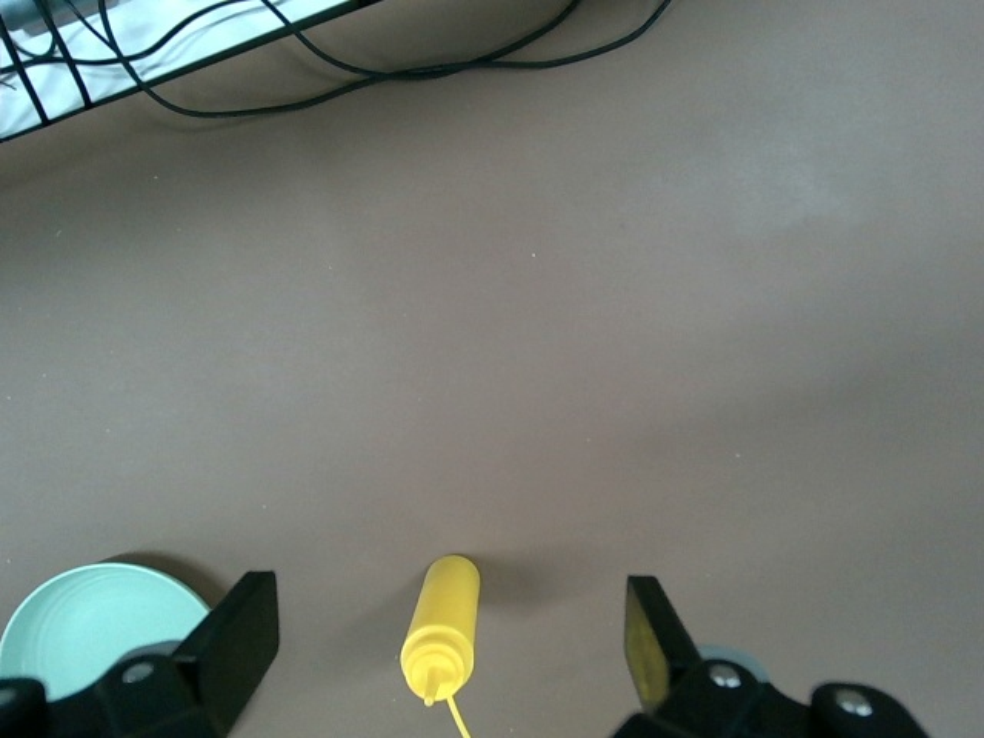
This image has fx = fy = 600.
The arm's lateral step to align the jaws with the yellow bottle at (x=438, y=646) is 23mm to the left.
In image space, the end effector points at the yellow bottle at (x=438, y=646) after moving down.
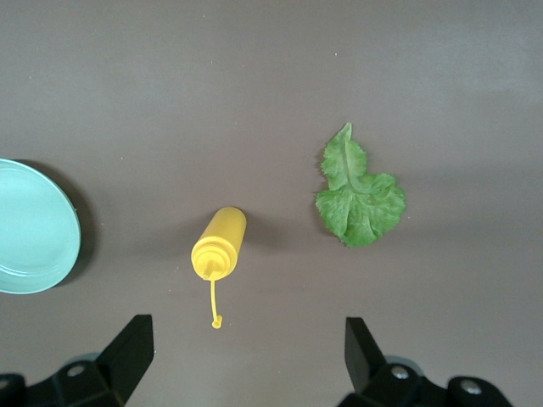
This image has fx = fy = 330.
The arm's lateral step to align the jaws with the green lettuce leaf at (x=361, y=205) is 136mm to the right.
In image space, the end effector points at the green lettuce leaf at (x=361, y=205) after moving up.
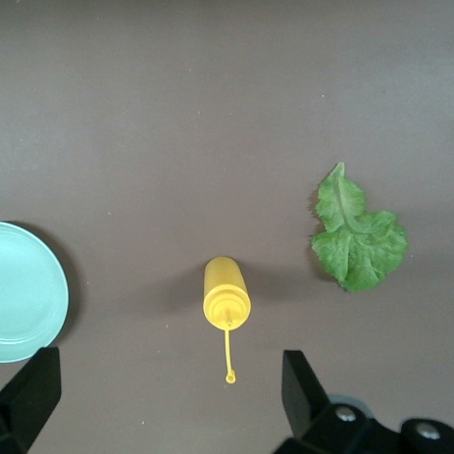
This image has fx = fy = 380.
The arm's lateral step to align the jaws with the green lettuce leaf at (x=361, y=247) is 228mm to the right.
